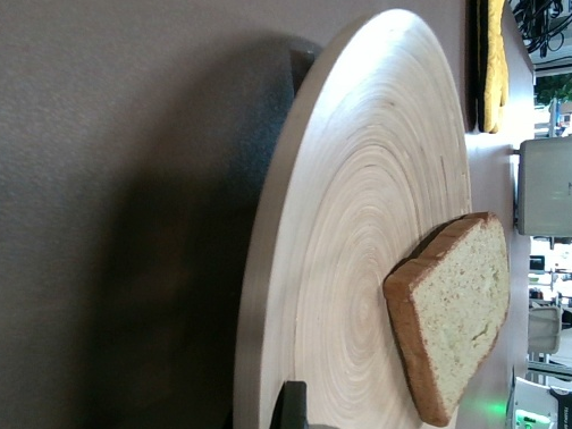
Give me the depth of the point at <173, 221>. Maybe 144 millimeters.
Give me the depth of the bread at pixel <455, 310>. Maybe 297 millimeters.
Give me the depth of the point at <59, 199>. Maybe 111 millimeters.
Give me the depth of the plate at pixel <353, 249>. Maybe 232 millimeters.
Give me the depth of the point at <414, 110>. Maybe 257 millimeters.
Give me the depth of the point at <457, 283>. Maybe 300 millimeters.
